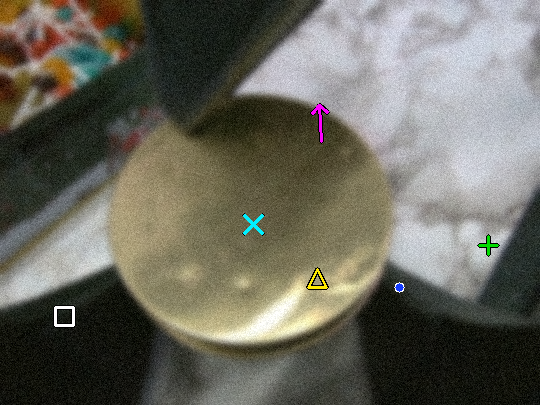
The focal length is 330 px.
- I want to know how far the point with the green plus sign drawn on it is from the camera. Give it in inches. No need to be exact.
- 6 inches
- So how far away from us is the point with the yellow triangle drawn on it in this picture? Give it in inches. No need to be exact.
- 3 inches
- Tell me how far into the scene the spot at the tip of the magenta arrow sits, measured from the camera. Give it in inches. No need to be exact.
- 8 inches
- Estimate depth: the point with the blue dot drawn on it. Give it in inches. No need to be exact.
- 4 inches
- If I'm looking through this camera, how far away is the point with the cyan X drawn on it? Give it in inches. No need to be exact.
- 4 inches
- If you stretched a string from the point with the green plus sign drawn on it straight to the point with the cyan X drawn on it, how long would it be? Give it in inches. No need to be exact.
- 5 inches
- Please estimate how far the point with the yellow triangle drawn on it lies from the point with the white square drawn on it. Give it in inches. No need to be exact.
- 2 inches
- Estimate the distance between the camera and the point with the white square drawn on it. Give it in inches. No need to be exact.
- 3 inches
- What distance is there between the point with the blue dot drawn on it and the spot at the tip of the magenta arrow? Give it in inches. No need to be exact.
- 6 inches
